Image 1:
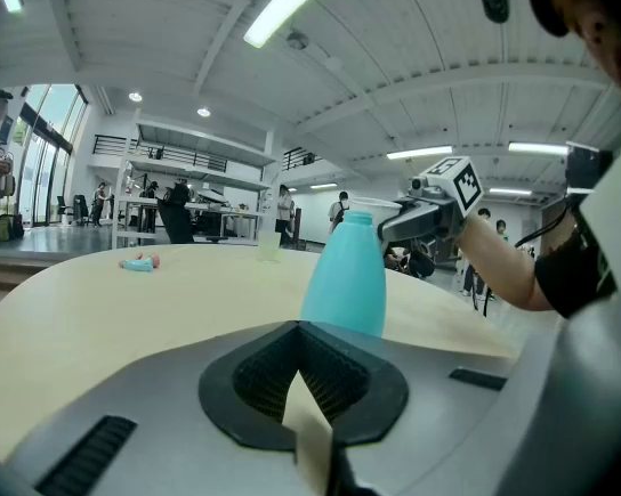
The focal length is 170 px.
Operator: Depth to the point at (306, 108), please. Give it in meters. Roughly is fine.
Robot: 2.4m
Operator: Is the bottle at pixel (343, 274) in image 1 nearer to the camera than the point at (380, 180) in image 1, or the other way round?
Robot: The bottle at pixel (343, 274) in image 1
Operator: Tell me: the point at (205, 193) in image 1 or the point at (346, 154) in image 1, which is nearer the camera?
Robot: The point at (205, 193) in image 1
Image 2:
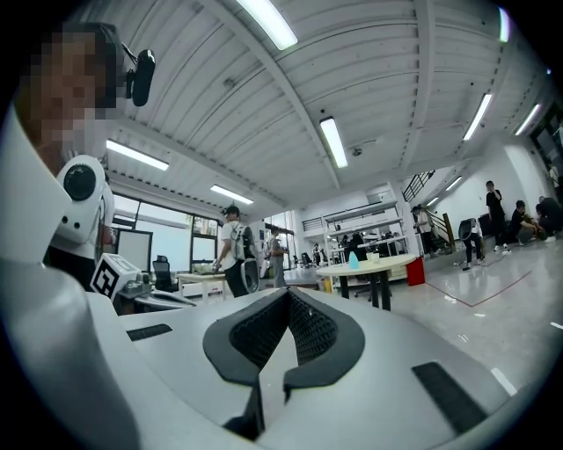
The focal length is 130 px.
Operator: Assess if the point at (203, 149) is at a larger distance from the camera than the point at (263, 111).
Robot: Yes
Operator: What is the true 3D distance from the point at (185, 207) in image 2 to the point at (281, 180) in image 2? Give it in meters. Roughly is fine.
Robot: 3.1m
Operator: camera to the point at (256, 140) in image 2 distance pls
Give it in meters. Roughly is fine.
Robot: 2.0m
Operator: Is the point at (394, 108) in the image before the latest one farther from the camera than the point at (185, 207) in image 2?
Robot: No
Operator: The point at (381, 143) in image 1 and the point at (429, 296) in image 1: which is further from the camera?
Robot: The point at (381, 143) in image 1
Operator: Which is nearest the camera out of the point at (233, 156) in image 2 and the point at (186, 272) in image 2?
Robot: The point at (233, 156) in image 2
